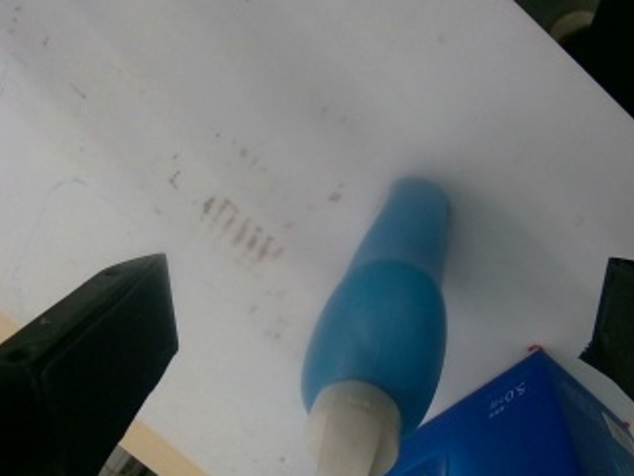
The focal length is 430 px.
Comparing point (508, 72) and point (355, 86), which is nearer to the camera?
point (508, 72)

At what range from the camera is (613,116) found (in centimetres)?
24.9

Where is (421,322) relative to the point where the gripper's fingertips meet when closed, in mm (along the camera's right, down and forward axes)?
(22, 24, 42)

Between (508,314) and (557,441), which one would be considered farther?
(508,314)

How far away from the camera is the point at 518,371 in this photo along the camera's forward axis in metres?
0.32

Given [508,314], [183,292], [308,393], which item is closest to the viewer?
[308,393]

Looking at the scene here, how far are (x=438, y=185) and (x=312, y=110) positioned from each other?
0.334 ft

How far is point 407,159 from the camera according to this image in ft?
0.96

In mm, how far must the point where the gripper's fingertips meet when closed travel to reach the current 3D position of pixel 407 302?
49

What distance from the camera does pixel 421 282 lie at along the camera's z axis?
0.528ft

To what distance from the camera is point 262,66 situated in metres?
0.29

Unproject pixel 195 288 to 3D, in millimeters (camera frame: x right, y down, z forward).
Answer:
(-107, 44, 382)

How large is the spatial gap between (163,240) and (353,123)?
0.634 ft

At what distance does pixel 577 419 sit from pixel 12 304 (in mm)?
520

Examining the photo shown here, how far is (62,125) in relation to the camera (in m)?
0.36

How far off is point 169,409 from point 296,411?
143 mm

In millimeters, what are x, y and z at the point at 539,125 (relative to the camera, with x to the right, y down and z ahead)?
(140, -70, 262)

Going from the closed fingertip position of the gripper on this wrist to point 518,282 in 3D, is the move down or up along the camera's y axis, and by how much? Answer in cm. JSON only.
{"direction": "down", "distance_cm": 2.5}

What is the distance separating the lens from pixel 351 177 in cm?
30.7

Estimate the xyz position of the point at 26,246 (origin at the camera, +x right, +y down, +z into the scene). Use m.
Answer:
(-0.277, 0.009, 0.420)

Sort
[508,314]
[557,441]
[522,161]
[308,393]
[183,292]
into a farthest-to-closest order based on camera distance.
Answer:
[183,292] > [508,314] > [522,161] > [557,441] > [308,393]

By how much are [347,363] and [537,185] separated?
0.648ft

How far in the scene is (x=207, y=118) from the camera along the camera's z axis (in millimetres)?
320

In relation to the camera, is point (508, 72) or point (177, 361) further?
point (177, 361)

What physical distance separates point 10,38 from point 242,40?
19.4cm

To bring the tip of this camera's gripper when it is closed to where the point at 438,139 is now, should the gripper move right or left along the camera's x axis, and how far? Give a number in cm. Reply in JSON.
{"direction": "right", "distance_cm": 6.6}

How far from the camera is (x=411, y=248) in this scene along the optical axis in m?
0.19
